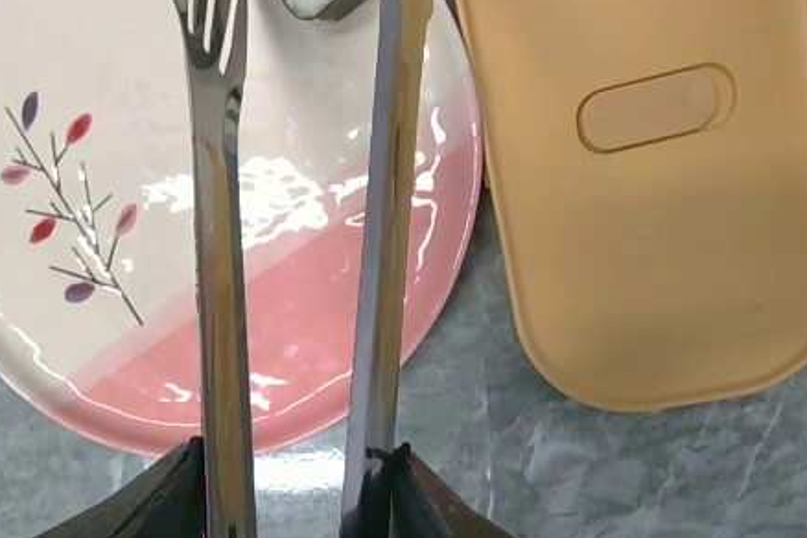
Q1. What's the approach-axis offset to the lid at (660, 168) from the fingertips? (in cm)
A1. 11.5 centimetres

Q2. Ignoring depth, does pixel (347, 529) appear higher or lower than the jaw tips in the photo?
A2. lower

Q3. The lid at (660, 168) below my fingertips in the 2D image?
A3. no

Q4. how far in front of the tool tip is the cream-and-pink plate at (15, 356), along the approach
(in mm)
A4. 101 millimetres

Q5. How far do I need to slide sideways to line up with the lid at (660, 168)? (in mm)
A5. 110 millimetres to the right

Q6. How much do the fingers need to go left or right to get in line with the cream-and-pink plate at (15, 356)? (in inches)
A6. 4.6 inches to the left

